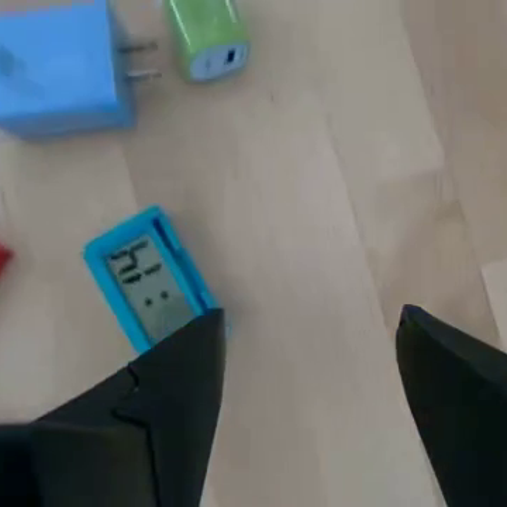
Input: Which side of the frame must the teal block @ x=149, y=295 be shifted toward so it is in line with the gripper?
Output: right
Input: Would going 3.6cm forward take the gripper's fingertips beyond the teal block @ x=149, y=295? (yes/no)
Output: No
